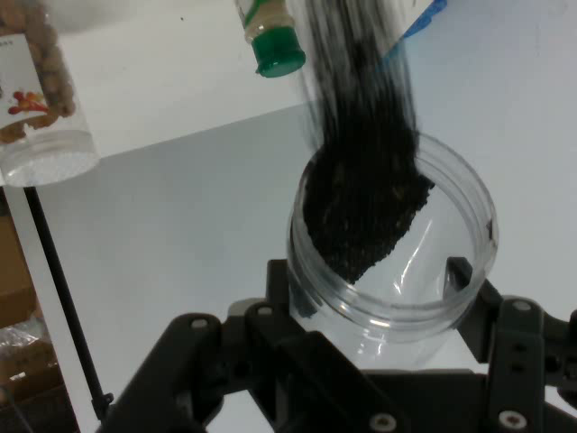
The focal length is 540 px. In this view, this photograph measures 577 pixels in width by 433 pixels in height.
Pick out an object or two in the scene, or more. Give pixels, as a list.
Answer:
- jar [397, 271]

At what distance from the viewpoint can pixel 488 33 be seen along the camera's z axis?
849 mm

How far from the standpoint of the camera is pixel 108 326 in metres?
1.103

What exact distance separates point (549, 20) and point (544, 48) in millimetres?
40

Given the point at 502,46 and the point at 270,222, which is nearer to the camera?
the point at 502,46

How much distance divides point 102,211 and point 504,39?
2.598 feet

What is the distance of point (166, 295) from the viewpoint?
1097 millimetres

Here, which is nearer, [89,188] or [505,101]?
[505,101]

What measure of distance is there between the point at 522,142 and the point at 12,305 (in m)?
1.052

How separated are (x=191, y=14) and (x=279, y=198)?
61.7 centimetres

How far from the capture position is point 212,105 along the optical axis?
0.736 metres

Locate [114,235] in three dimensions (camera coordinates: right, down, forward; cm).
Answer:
(-35.1, 4.0, 109.7)

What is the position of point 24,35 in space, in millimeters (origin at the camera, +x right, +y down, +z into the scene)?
(-177, -121, 369)

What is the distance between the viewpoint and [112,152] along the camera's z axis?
78.3 cm

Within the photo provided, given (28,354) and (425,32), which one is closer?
(425,32)

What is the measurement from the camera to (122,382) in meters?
1.107

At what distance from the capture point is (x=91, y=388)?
88.0cm

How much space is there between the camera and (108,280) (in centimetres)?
109.9
